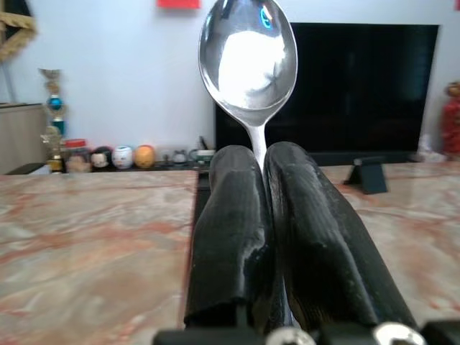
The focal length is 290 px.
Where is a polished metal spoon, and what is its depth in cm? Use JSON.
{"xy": [247, 61], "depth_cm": 11.2}
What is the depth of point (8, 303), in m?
0.343
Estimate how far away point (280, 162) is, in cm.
8.0
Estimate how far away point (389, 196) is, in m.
0.652
